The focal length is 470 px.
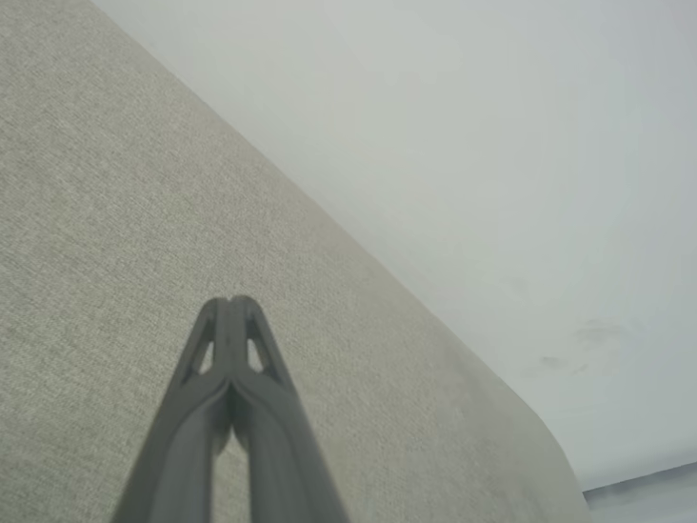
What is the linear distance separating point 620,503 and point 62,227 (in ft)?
4.482

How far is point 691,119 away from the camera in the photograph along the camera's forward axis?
668mm

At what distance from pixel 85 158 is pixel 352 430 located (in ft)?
0.757

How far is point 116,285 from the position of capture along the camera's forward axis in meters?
0.211

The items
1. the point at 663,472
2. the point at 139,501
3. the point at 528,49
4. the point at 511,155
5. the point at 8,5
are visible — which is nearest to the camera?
the point at 139,501

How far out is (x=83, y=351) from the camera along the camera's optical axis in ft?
0.590

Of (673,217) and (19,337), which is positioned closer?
(19,337)

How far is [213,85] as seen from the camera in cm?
58.9

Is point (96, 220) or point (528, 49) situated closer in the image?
point (96, 220)

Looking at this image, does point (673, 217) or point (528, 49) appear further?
point (673, 217)

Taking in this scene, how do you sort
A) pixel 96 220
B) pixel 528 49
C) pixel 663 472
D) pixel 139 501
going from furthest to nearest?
pixel 663 472 → pixel 528 49 → pixel 96 220 → pixel 139 501

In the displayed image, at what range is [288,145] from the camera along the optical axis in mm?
645

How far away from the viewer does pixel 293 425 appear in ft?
0.233

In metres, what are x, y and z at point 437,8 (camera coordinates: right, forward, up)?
(0.098, 0.562, 0.286)

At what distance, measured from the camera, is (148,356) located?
205 mm

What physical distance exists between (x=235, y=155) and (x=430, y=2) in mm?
319

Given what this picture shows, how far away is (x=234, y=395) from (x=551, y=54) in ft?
2.109

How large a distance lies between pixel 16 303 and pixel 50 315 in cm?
1.4

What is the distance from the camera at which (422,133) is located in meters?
0.651

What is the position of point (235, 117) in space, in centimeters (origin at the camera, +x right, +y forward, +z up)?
(-15.0, 61.4, 19.4)

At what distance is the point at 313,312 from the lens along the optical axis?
341 mm

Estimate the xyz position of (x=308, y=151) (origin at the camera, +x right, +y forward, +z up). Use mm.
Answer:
(-56, 655, 152)

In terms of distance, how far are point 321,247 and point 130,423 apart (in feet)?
0.858
